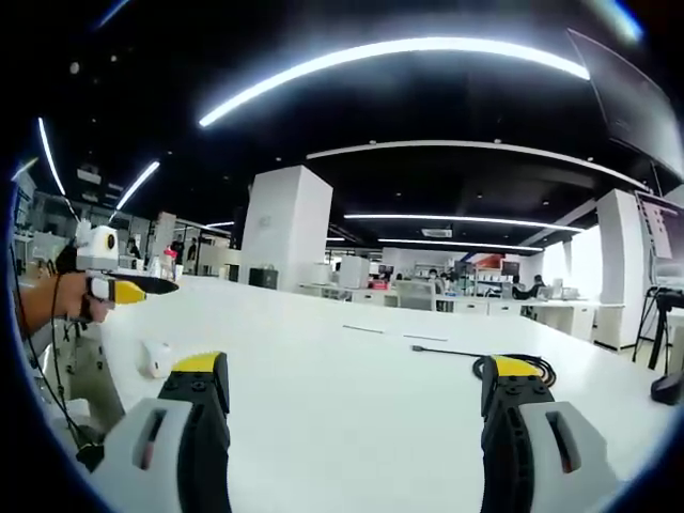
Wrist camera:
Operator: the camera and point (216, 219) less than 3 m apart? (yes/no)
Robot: no
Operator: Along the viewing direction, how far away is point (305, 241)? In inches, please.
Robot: 139.3 in or so.
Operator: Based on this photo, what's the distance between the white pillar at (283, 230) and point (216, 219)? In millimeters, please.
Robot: I get 4142 mm.
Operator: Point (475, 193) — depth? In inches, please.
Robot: The depth is 149.7 in.
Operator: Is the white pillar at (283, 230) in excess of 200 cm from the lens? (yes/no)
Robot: yes
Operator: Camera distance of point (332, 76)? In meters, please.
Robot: I'd estimate 1.793 m.
